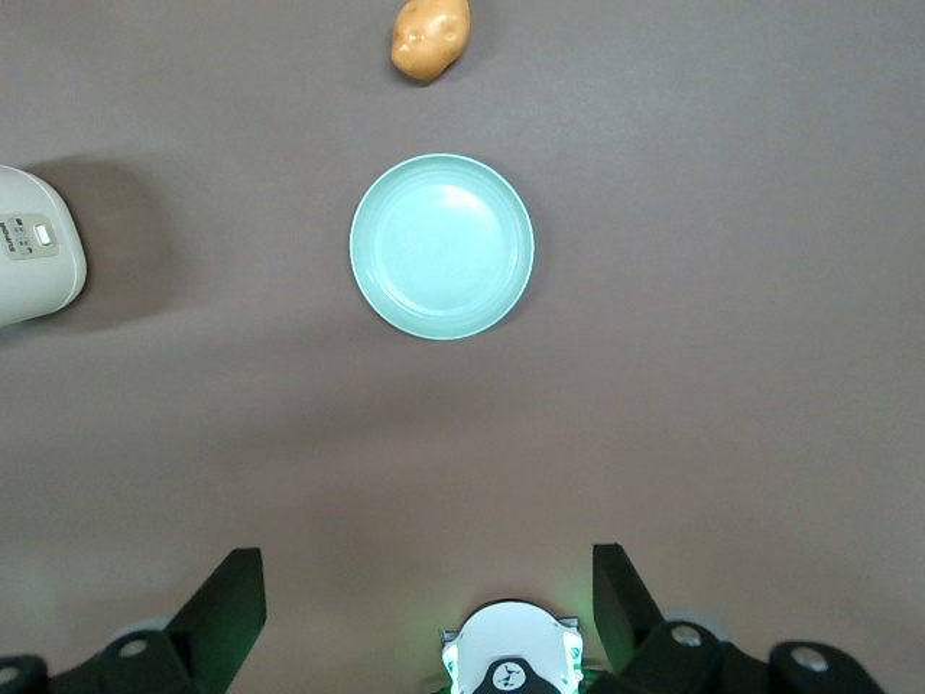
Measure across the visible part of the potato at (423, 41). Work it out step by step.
Actual span ≈ 7.2 cm
Endpoints: (392, 41), (467, 41)
Apparent span = 467 - 392 = 75 px
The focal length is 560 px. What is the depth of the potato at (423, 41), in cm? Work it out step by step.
Depth = focal length × actual span / apparent span = 560 × 7.2 / 75 = 53.8 cm
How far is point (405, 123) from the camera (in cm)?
59.0
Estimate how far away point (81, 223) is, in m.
0.62
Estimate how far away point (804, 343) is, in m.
0.64
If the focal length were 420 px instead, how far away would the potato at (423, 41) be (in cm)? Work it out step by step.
Depth = focal length × actual span / apparent span = 420 × 7.2 / 75 = 40.3 cm
